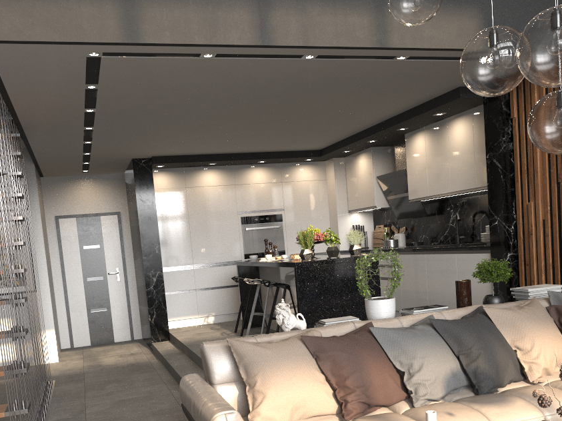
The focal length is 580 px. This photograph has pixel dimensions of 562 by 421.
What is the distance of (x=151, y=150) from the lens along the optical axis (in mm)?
7496

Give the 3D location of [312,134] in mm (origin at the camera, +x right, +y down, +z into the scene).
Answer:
(382, -920, 7438)

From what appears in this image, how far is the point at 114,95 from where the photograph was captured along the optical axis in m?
4.85

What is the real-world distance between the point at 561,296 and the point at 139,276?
619cm

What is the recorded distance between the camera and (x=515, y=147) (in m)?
5.54

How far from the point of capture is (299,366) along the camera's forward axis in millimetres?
3139

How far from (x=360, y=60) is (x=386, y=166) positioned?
3.88 m

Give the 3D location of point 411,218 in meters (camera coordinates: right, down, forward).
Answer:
(1.78, 0.13, 8.15)

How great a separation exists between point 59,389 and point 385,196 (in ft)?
16.2

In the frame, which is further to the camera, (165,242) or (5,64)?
(165,242)

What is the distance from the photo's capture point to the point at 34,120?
5.40 m

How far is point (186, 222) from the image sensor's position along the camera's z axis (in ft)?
27.9

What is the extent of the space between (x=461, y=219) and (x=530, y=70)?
537 centimetres

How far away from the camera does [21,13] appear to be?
3536mm

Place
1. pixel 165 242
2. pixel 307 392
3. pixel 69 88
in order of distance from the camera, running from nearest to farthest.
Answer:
pixel 307 392, pixel 69 88, pixel 165 242

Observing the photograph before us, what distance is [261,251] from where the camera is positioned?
29.0ft

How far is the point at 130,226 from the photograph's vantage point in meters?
9.24

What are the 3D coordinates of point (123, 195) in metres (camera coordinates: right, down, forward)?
(-2.50, -0.23, 9.28)

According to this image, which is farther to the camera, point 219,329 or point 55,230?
point 55,230

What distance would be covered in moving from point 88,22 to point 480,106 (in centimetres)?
398

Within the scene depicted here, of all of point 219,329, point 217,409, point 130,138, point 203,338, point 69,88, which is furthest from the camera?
point 219,329

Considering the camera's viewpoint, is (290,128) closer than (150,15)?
No

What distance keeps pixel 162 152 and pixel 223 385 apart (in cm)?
496
